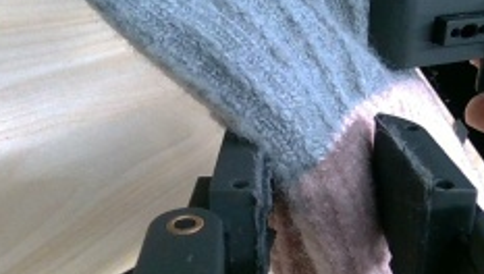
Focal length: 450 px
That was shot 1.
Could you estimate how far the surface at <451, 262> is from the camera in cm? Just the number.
7.4
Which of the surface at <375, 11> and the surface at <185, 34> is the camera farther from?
surface at <375, 11>
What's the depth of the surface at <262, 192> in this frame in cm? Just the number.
8.3
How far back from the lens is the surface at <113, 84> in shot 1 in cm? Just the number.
24.9
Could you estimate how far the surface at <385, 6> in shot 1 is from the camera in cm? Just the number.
12.8
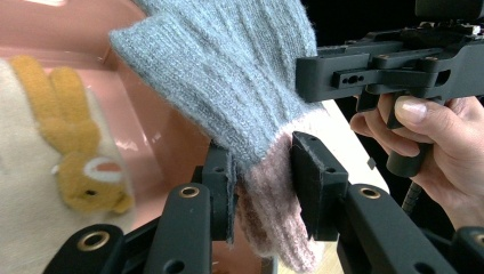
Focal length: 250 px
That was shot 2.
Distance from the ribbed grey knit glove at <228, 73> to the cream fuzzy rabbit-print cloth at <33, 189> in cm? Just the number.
12.8
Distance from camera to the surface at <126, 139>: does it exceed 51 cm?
no
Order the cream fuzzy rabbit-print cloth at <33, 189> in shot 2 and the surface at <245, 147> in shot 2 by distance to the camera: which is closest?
surface at <245, 147> in shot 2
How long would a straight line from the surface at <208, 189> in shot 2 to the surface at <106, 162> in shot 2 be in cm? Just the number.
12.1
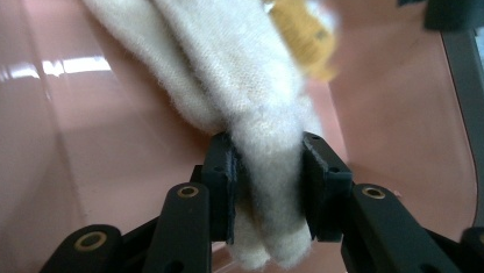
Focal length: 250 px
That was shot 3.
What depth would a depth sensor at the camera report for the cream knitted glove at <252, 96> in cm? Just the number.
8.5
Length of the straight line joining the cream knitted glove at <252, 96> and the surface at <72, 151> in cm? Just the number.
9.2
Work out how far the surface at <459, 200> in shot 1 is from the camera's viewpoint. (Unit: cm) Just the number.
6.9
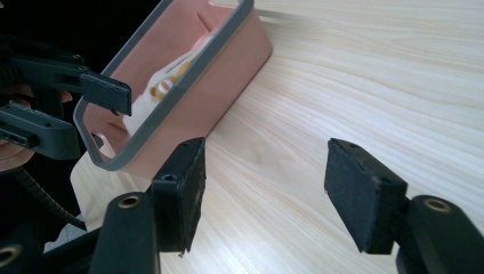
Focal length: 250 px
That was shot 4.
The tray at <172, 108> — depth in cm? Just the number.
26.6
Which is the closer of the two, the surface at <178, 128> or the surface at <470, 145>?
surface at <470, 145>
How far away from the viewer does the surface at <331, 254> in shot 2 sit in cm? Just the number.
35.2
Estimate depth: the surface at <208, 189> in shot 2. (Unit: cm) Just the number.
6.9
